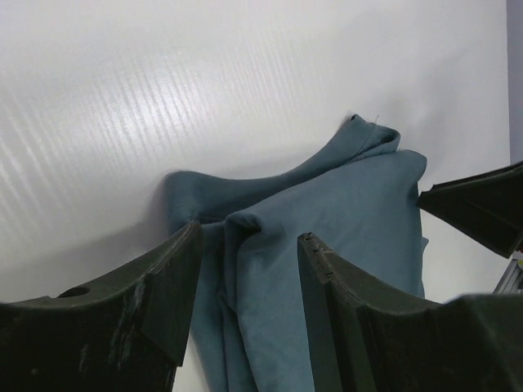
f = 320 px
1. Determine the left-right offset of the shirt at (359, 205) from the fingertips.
8.5 centimetres right
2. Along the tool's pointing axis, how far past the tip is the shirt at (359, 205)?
7.0 centimetres
